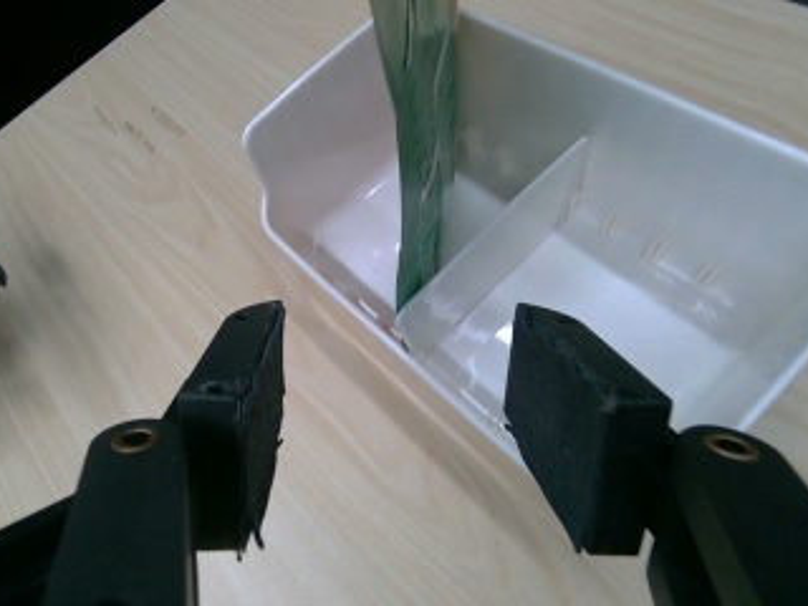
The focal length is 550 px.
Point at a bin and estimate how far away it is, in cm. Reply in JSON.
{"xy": [314, 140], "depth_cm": 30.1}
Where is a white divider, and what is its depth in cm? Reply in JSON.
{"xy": [516, 238], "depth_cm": 27.2}
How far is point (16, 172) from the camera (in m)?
0.454
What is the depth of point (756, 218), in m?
0.221
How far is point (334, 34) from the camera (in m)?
0.427
